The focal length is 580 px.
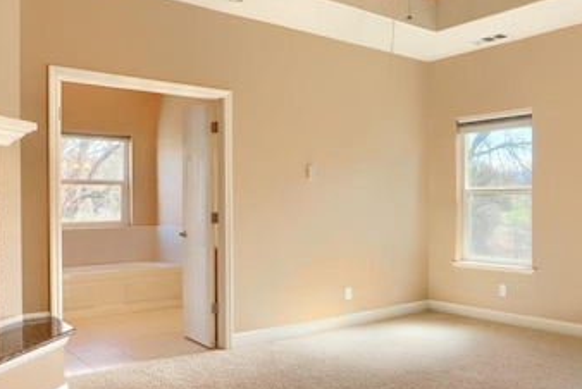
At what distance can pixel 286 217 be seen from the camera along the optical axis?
518 cm

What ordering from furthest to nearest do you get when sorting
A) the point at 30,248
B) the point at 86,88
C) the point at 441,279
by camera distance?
1. the point at 86,88
2. the point at 441,279
3. the point at 30,248

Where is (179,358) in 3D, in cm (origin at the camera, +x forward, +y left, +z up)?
(456, 85, -129)

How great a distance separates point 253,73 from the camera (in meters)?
5.03

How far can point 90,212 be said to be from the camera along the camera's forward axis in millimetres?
7840

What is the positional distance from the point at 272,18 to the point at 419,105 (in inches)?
79.8

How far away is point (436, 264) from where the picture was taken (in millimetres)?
6129

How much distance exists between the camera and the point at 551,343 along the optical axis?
15.0ft

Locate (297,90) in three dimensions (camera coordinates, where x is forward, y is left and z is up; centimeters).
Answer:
(528, -8, 92)

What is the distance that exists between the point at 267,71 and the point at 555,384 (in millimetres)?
3374

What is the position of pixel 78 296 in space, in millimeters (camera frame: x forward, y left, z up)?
(6515, 2255, -1123)

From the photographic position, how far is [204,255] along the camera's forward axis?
498 cm

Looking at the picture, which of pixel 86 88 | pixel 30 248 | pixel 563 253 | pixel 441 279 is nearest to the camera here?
pixel 30 248

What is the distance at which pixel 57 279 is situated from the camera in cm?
409

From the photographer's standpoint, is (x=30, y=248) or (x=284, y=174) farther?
(x=284, y=174)

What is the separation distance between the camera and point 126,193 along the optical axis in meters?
8.04

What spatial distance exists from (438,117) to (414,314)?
2.13 m

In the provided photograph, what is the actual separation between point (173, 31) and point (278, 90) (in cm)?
99

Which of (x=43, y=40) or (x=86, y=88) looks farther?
(x=86, y=88)

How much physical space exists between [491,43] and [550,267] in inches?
87.6

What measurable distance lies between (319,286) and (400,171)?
1570 mm

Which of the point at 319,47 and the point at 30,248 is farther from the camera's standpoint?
the point at 319,47

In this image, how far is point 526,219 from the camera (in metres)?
5.36
